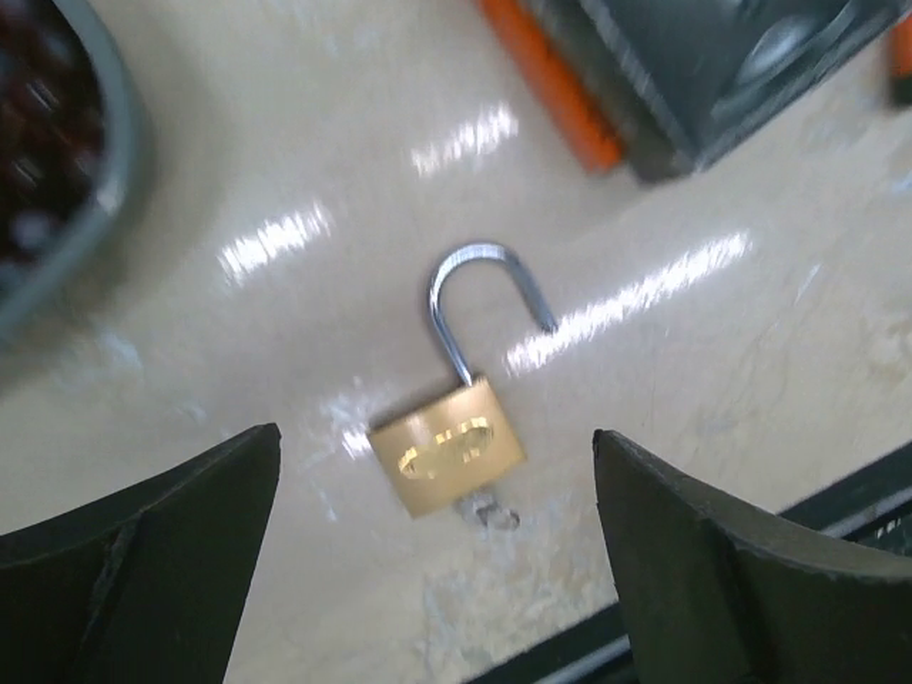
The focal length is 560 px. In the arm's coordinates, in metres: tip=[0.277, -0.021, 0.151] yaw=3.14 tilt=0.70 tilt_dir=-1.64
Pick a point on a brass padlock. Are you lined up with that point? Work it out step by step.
Brass padlock: at (448, 443)
Where the gripper would land, going straight down: (431, 356)
Gap right in the image ≈ 0.008 m
Gap up in the image ≈ -0.041 m
Image right, in the arm's axes = (cos(yaw), sin(yaw)) = (cos(3.14), sin(3.14)) = (-1.000, 0.002)
Image up, in the arm's axes = (-sin(yaw), cos(yaw)) = (-0.002, -1.000)
Move = gap right × image right + gap up × image up = 0.008 × (-1.000, 0.002) + (-0.041) × (-0.002, -1.000) = (-0.008, 0.041) m
Target = tip + move = (0.277, -0.021) + (-0.008, 0.041) = (0.269, 0.020) m
Distance to move = √((-0.008)² + 0.041²) = 0.042 m
Lined up (within 0.02 m)? 0.042 ≥ 0.02, so no
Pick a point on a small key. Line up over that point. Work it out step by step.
Small key: at (485, 510)
Where the gripper would land, going straight down: (431, 356)
Gap right in the image ≈ 0.029 m
Gap up in the image ≈ -0.086 m
Image right, in the arm's axes = (cos(yaw), sin(yaw)) = (cos(3.14), sin(3.14)) = (-1.000, 0.002)
Image up, in the arm's axes = (-sin(yaw), cos(yaw)) = (-0.002, -1.000)
Move = gap right × image right + gap up × image up = 0.029 × (-1.000, 0.002) + (-0.086) × (-0.002, -1.000) = (-0.029, 0.086) m
Target = tip + move = (0.277, -0.021) + (-0.029, 0.086) = (0.248, 0.065) m
Distance to move = √((-0.029)² + 0.086²) = 0.091 m
Lined up before the move (within 0.02 m)? 0.091 ≥ 0.02, so no
